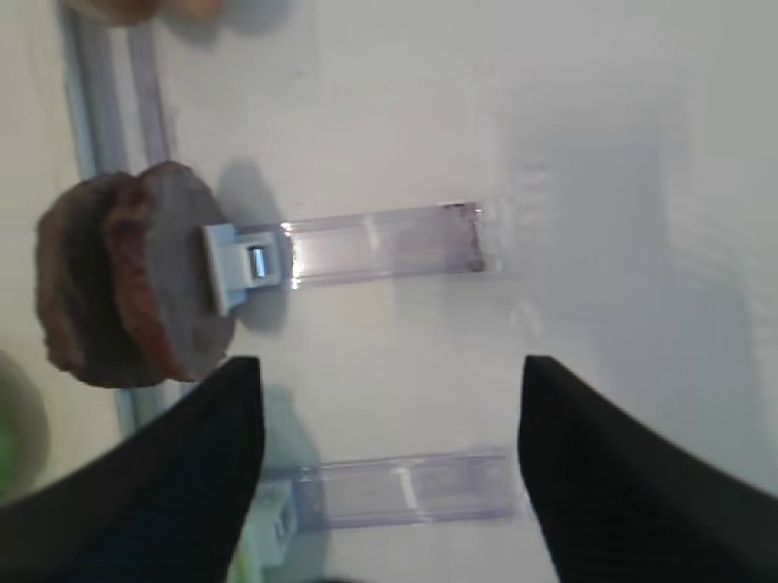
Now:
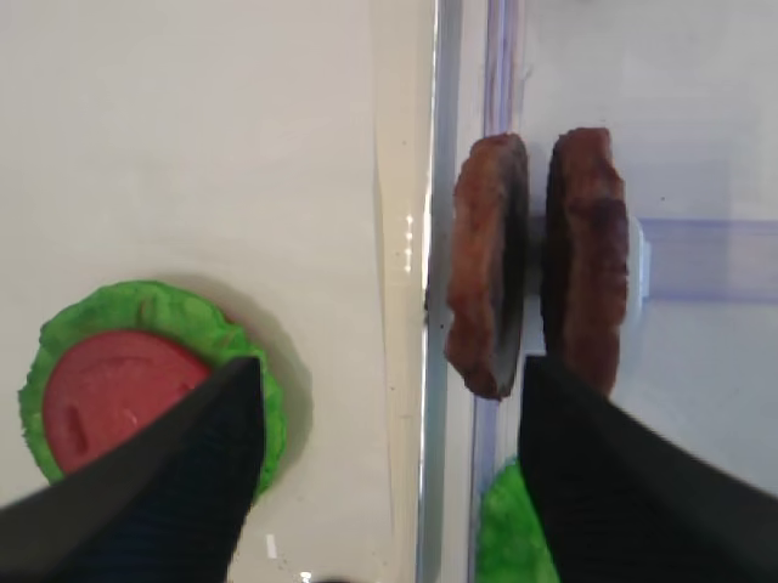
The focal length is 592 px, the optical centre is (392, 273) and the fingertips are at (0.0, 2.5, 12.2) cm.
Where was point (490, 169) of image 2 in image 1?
[60, 207]
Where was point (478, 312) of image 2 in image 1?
[55, 321]
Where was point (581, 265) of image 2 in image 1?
[115, 273]
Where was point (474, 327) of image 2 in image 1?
[55, 333]
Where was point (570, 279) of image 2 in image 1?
[114, 285]
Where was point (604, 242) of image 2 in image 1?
[121, 254]
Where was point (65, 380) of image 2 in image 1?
out of view
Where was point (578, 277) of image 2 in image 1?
[117, 283]
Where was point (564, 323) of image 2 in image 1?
[121, 320]
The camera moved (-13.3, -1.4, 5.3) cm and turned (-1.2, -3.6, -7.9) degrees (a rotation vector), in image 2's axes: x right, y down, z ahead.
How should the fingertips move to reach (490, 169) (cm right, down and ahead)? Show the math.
Match in image 1: (60, 207)
Lens distortion: small
Corrected for the turn = (60, 207) rotated by (1.2, 3.6, 7.9) degrees = (119, 155)
Parallax in x = 119 − 490 = -371 px
Pixels from centre = 119 − 392 = -273 px
Depth = (focal length × move right − pixels from centre × move ahead) ÷ parallax = (592 × (-13.3) − (-273) × 5.3) ÷ (-371) = (-7873.6 − (-1446.9)) ÷ (-371) = -6426.7 ÷ (-371) = 17.3 cm
Right of the camera = (x − centre x) × depth ÷ focal length = (490 − 392) × 17.3 ÷ 592 = 2.9 cm
Down from the camera = (y − centre y) × depth ÷ focal length = (169 − 273) × 17.3 ÷ 592 = -3.0 cm
From the fingertips = (right, down, depth) − fingertips = (2.9, -3.0, 17.3) − (0.0, 2.5, 12.2) = (2.9, -5.5, 5.1) cm
Between the fingers? no
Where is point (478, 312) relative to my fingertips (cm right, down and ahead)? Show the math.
Match in image 1: (55, 321)
Lens distortion: small
Corrected for the turn = (55, 321) rotated by (1.2, 3.6, 7.9) degrees = (100, 265)
Parallax in x = 100 − 478 = -378 px
Pixels from centre = 100 − 392 = -292 px
Depth = (focal length × move right − pixels from centre × move ahead) ÷ parallax = (592 × (-13.3) − (-292) × 5.3) ÷ (-378) = (-7873.6 − (-1547.6)) ÷ (-378) = -6326 ÷ (-378) = 16.7 cm
Right of the camera = (x − centre x) × depth ÷ focal length = (478 − 392) × 16.7 ÷ 592 = 2.4 cm
Down from the camera = (y − centre y) × depth ÷ focal length = (312 − 273) × 16.7 ÷ 592 = 1.1 cm
From the fingertips = (right, down, depth) − fingertips = (2.4, 1.1, 16.7) − (0.0, 2.5, 12.2) = (2.4, -1.4, 4.5) cm
Between the fingers? no
